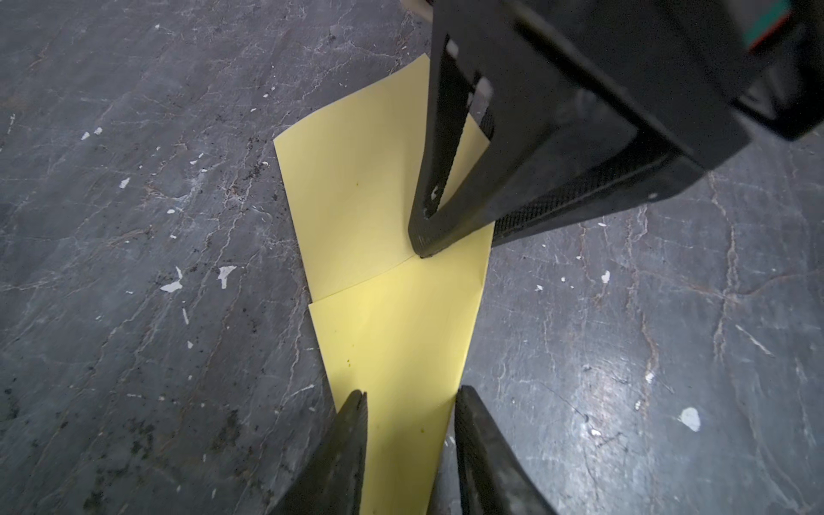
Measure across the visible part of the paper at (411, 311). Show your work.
Physical span ≈ 18.2 cm
Endpoints: (357, 92), (443, 438)
Span in the image = √((443 - 357)² + (438 - 92)²) = 357 px
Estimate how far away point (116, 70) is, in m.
0.207
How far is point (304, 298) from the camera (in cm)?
13.2
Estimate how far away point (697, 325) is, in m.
0.123
